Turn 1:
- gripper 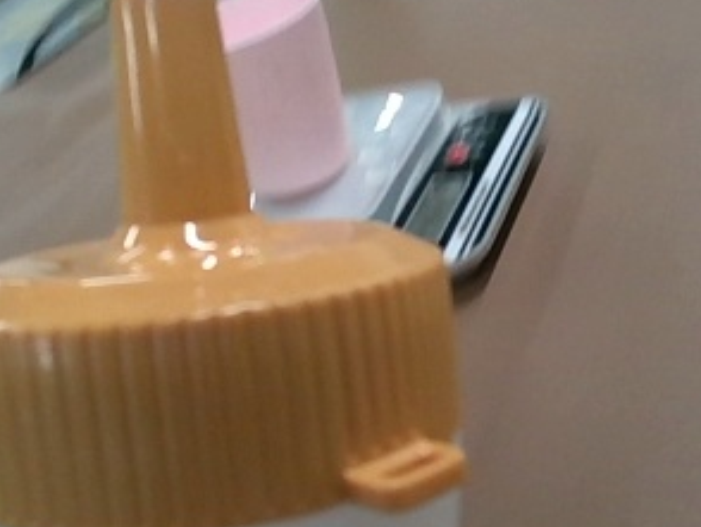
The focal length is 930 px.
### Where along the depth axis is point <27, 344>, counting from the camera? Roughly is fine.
9 centimetres

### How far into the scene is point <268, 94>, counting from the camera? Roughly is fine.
42 centimetres

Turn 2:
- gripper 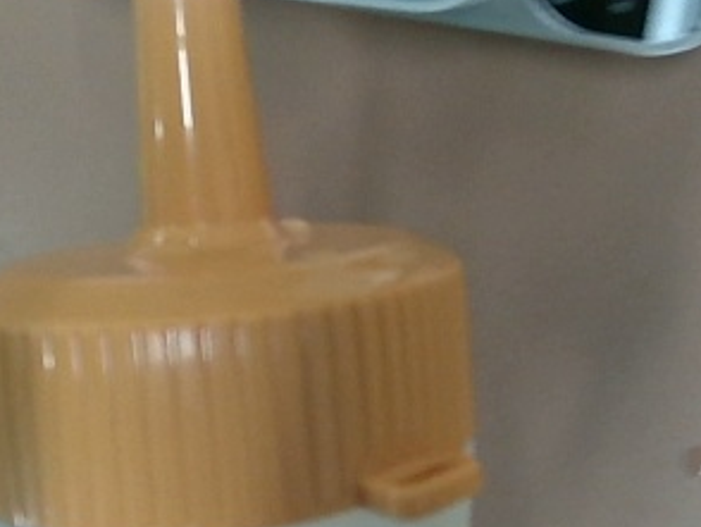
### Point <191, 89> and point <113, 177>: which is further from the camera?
Point <113, 177>

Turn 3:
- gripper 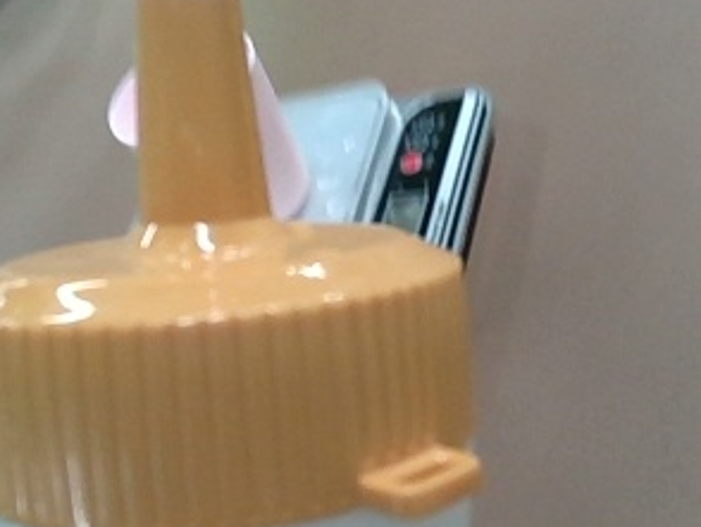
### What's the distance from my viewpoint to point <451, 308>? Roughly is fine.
11 centimetres

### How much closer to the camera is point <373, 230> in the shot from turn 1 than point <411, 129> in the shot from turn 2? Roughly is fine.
17 centimetres

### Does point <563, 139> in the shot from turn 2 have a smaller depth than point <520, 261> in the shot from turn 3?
Yes

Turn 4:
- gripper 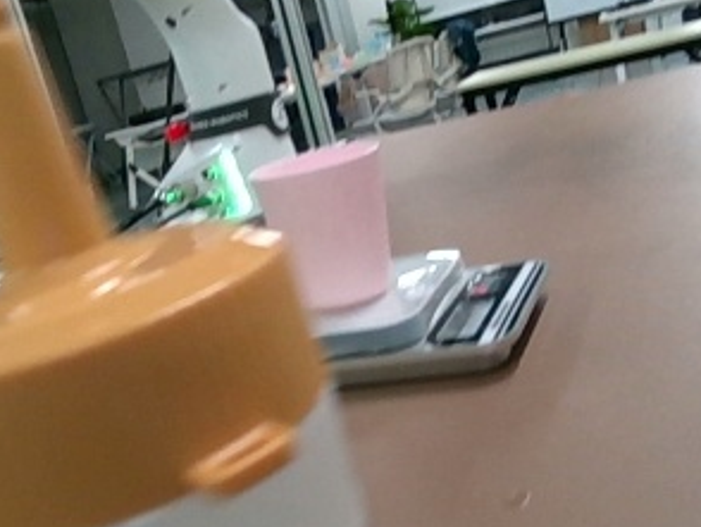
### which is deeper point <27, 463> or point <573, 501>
Point <573, 501>

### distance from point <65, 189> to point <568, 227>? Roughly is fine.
67 centimetres

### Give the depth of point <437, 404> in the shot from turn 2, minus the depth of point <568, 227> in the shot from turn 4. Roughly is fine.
-44 centimetres

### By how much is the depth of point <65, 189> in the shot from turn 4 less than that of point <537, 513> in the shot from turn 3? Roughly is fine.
26 centimetres

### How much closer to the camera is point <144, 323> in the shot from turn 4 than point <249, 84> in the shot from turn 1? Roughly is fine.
33 centimetres

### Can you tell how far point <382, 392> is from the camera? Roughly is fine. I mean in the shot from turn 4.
49 centimetres

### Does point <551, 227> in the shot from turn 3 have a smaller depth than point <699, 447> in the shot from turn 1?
No

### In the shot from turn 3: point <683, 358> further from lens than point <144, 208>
Yes

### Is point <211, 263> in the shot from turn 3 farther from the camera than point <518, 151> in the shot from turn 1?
No

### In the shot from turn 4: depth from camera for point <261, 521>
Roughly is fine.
9 centimetres

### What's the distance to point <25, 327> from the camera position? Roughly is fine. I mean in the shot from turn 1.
9 centimetres

